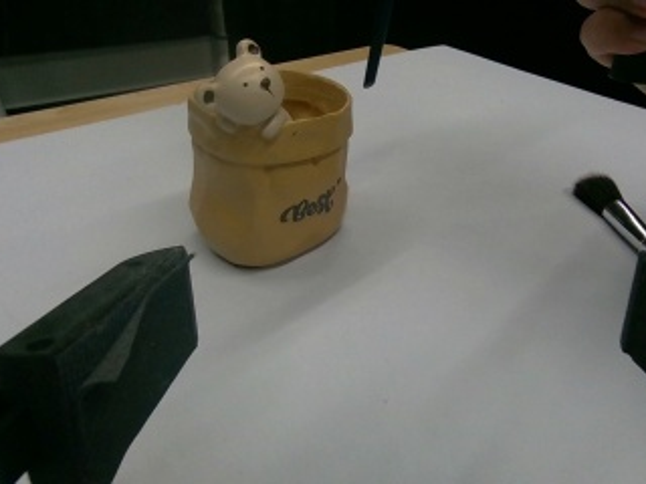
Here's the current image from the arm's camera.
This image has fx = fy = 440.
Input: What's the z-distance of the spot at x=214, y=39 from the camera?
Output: Approximately 1696 millimeters.
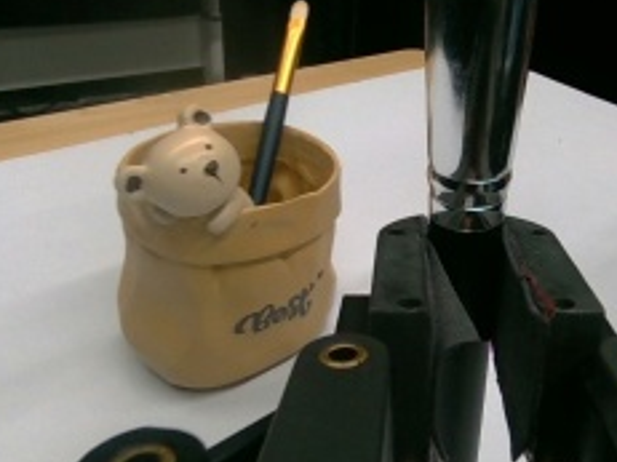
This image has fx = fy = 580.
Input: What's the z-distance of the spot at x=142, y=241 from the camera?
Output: Approximately 199 millimeters.
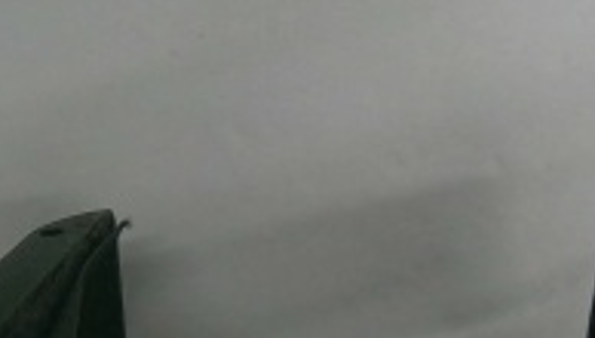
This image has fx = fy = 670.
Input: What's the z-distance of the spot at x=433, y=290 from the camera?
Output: Approximately 112 millimeters.
